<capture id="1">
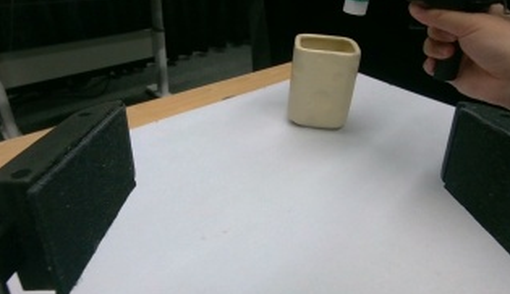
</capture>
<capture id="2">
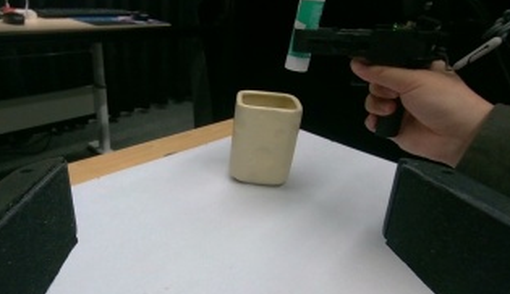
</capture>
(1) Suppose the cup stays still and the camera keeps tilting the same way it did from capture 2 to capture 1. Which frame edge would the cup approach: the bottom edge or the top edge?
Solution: the top edge
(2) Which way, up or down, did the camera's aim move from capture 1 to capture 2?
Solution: up
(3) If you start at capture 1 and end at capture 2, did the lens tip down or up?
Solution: up
